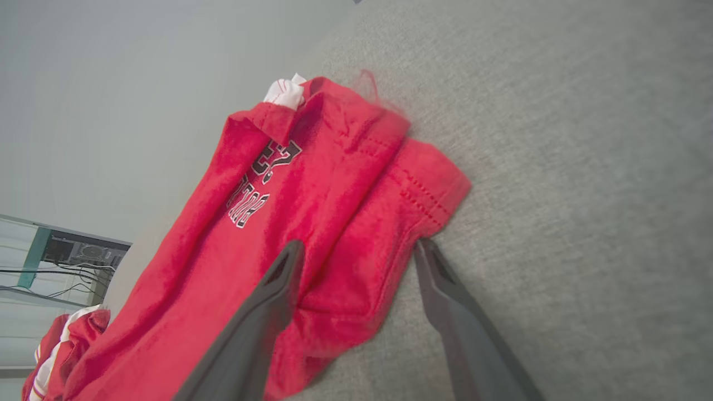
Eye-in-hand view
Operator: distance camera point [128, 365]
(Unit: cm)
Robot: 16.7 cm.
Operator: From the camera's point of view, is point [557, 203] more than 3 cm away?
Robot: Yep.
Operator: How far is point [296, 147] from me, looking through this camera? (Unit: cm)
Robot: 15.0 cm.
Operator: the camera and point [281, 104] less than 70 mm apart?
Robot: Nope.
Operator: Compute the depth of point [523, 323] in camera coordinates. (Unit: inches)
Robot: 2.6 in.
